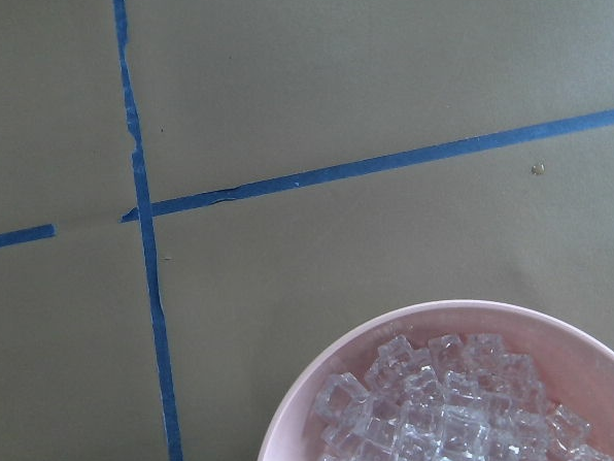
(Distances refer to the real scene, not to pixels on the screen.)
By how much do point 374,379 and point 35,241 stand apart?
0.27 metres

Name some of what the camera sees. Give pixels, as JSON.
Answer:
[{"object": "bowl", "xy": [309, 397]}]

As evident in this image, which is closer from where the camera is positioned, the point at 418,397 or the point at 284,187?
the point at 418,397

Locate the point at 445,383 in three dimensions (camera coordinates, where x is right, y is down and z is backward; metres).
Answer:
(0.080, 0.088, -0.276)

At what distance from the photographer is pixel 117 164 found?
358 mm

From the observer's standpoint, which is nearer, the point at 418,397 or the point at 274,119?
the point at 418,397

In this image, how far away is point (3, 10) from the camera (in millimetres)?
384

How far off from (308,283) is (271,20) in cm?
19.8

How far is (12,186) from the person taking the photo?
365 millimetres

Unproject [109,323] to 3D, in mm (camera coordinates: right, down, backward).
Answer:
(-144, 68, -345)

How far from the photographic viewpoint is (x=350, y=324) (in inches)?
12.86

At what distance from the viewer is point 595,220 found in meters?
0.32

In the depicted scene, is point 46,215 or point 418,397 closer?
point 418,397

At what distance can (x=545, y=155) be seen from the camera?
32.5cm

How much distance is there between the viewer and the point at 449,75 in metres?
0.34

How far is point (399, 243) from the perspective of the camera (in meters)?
0.33

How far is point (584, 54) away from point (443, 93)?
0.323 ft

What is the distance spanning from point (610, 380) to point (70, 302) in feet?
1.12
